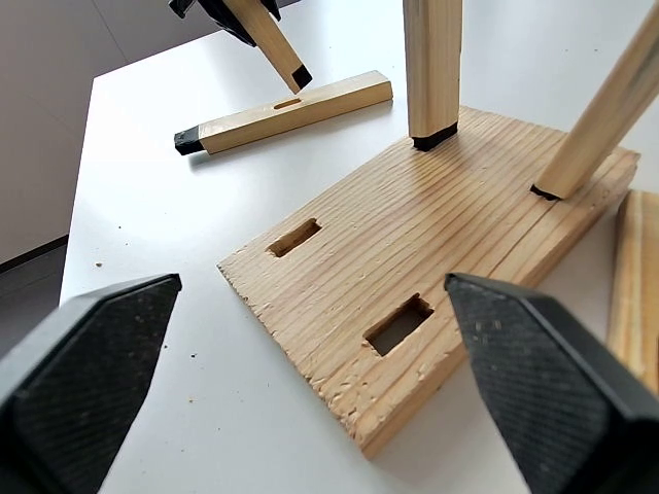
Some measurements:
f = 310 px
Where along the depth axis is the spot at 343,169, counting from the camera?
11 inches

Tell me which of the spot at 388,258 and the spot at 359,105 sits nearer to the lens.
The spot at 388,258

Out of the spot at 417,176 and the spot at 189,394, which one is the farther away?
The spot at 417,176

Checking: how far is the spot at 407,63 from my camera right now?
8 inches

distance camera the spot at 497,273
6 inches

